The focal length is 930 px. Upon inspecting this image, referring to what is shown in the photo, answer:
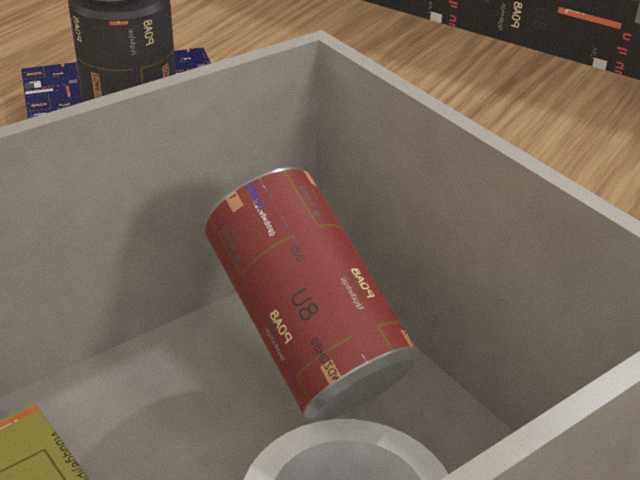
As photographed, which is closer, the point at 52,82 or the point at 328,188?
the point at 328,188

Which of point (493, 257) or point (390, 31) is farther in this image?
point (390, 31)

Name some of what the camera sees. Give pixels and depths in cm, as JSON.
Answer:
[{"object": "can", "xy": [308, 293], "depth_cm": 45.6}]

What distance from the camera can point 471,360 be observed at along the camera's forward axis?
21.47 inches

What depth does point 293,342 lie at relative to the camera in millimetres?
455

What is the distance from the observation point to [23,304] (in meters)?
0.522

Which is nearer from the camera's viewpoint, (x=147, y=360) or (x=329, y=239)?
(x=329, y=239)

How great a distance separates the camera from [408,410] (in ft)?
1.795

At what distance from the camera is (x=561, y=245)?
1.477 feet

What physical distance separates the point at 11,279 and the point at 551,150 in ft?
1.531

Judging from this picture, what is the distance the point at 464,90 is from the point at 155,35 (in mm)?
314

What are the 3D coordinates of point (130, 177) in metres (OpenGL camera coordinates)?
(-0.106, 0.035, -0.522)

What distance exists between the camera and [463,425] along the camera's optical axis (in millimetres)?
539

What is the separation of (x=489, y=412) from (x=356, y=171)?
0.165 meters

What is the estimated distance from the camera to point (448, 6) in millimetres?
963

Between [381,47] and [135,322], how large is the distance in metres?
0.459

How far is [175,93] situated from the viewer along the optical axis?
1.677 ft

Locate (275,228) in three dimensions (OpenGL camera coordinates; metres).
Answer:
(-0.022, 0.006, -0.470)
